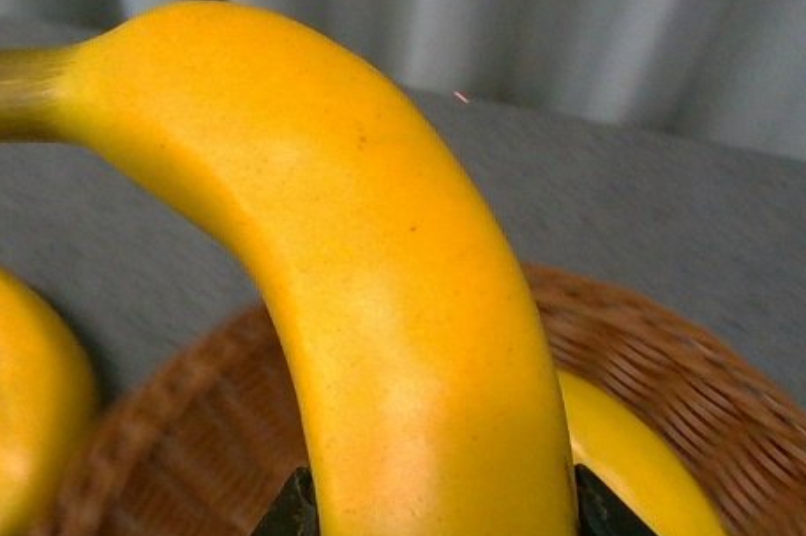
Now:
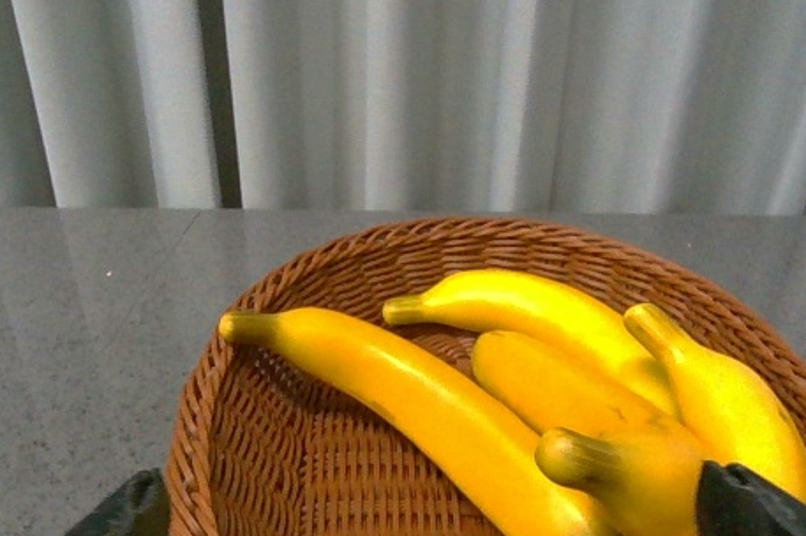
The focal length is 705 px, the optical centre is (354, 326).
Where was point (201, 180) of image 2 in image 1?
hidden
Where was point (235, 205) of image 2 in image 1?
hidden
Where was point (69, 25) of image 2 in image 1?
out of view
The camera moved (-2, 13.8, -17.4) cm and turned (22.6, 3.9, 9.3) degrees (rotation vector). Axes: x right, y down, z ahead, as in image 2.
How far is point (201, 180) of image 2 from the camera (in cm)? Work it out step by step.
In image 1: hidden, so can't triangulate
Depth ≈ 64.1 cm
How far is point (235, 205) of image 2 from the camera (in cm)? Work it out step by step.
In image 1: hidden, so can't triangulate
Depth ≈ 66.2 cm
